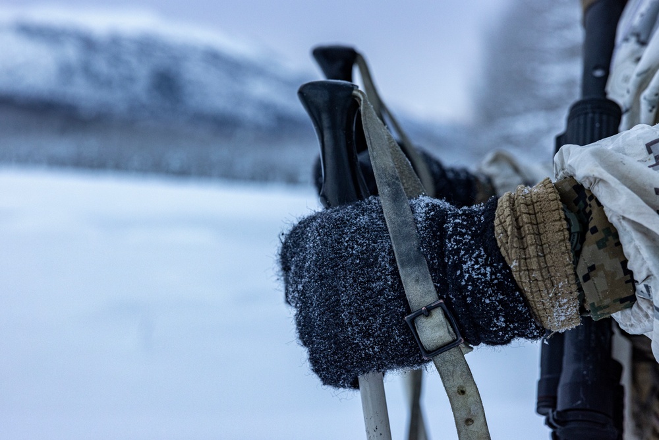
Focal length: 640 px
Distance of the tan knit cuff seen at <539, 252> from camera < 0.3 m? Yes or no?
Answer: no
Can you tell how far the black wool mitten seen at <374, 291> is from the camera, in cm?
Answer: approx. 42.9 cm
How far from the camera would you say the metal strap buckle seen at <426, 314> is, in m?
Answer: approx. 0.415 m
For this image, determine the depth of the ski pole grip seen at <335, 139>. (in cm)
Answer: approx. 49.1 cm
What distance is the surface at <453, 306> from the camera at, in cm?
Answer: approx. 42.2 cm
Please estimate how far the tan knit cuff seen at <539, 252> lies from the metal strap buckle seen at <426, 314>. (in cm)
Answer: approx. 8.0 cm
